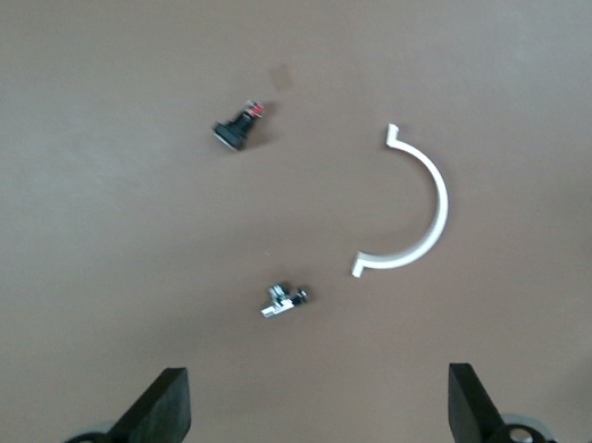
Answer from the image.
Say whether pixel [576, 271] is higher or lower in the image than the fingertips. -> Higher.
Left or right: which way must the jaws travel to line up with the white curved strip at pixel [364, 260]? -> Right.
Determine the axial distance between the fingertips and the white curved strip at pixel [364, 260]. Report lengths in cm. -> 39.1 centimeters.
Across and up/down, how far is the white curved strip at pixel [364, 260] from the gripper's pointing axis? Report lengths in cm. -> 2.9 centimeters to the right; 3.7 centimeters down.
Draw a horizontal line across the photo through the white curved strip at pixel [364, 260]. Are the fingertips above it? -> No.
